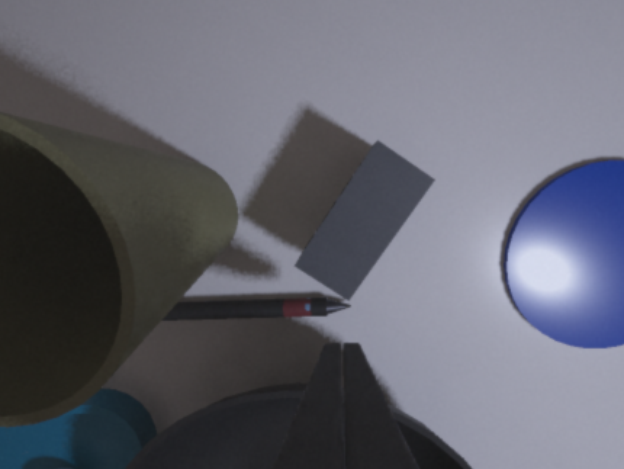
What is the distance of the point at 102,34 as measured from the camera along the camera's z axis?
173 mm

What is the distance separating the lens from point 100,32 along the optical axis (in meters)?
0.173

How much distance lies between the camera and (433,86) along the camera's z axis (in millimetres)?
157

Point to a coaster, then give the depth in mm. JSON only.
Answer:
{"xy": [605, 253], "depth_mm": 157}

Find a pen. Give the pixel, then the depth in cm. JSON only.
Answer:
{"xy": [254, 308], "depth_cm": 18.2}

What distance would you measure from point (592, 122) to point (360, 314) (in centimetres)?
14.8

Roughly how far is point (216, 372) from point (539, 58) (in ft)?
0.758

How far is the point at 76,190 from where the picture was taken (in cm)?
14.6

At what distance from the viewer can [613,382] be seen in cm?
17.4

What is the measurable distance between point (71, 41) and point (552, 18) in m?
0.225

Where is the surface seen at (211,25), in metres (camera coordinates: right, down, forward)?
(-0.045, -0.098, 0.165)

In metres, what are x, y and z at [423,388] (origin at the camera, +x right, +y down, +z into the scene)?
(0.064, 0.086, 0.189)

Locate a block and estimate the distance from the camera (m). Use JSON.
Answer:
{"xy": [363, 219], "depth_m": 0.133}

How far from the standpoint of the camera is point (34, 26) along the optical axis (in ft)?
0.579

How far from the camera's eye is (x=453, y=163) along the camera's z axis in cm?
16.2

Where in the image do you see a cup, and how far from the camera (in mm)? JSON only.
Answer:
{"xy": [28, 257], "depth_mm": 133}

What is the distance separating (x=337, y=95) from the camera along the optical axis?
6.44 inches
